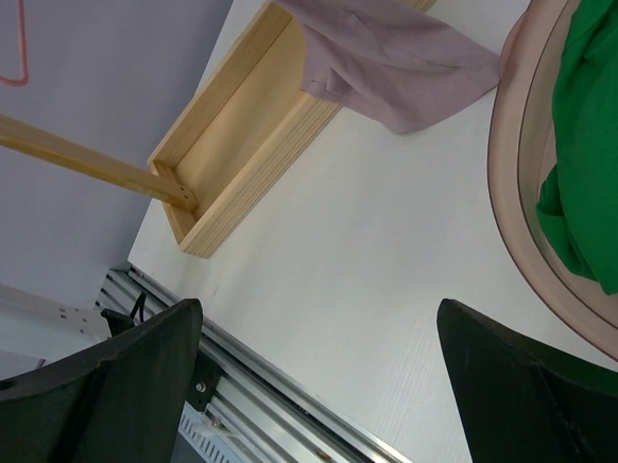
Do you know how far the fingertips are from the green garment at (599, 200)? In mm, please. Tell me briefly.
257 mm in a straight line.

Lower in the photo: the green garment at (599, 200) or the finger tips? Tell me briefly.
In the photo, the finger tips appear lower than the green garment at (599, 200).

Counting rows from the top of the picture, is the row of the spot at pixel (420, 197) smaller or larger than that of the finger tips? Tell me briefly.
The row number is smaller for the spot at pixel (420, 197).

